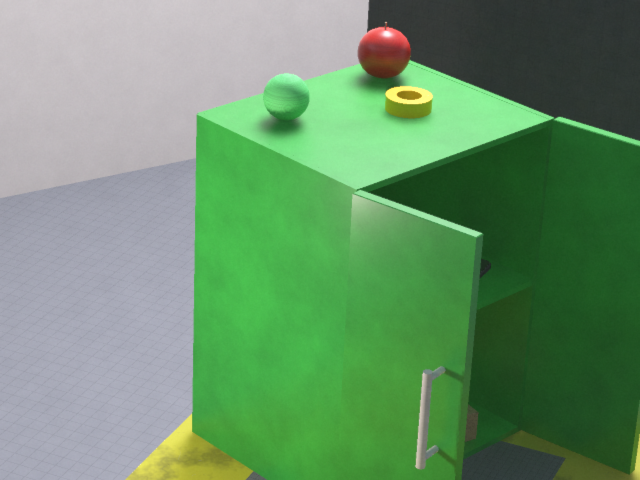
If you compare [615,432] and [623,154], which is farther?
[615,432]

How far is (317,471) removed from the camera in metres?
2.31

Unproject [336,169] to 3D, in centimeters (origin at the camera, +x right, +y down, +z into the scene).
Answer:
(1.9, -8.1, 216.2)

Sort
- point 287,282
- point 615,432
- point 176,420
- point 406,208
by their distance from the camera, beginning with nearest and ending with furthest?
point 406,208
point 287,282
point 615,432
point 176,420

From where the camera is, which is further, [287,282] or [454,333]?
[287,282]

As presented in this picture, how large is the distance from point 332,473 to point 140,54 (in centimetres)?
293.0

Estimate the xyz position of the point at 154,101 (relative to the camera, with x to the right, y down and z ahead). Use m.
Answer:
(-0.455, -0.381, 5.154)

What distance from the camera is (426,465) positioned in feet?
7.13

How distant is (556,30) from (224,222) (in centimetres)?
68.6

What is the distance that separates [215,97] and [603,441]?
2964 millimetres

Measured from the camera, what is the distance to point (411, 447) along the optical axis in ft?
7.15

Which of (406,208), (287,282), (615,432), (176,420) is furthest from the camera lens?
(176,420)

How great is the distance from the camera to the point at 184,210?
4.99 metres

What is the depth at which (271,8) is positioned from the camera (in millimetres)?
5239

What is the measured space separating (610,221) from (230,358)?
1.666 ft

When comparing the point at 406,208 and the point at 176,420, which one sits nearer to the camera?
the point at 406,208

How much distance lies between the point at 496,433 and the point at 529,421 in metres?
0.05

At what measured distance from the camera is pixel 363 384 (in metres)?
2.19

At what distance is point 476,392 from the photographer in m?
2.56

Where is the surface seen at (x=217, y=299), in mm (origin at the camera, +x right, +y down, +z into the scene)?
(-129, 75, 2367)

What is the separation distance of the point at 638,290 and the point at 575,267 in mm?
91

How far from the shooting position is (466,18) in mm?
2783

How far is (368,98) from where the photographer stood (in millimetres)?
2363
